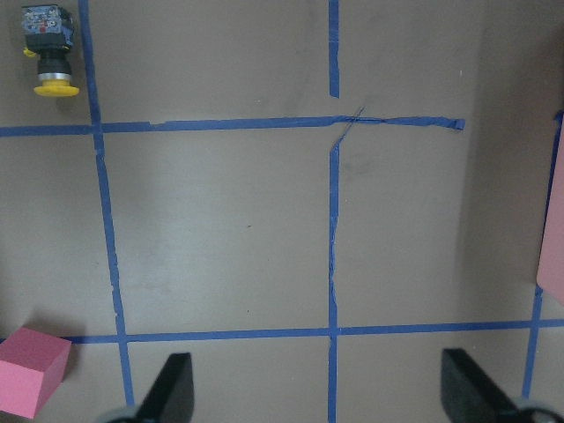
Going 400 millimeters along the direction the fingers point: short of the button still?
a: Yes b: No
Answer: b
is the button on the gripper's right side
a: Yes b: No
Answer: b
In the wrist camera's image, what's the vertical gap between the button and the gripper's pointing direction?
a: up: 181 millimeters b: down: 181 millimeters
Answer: a
